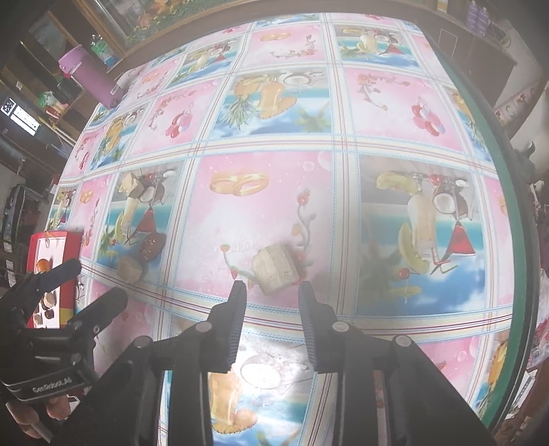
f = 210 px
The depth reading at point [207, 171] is 187 mm.
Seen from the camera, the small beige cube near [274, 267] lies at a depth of 126 mm.
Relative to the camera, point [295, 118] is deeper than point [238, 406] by 61 mm.
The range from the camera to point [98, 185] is 239 mm.
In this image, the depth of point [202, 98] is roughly 227 mm.
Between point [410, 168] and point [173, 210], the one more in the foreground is point [410, 168].
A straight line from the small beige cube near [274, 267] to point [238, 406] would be 118 mm long.
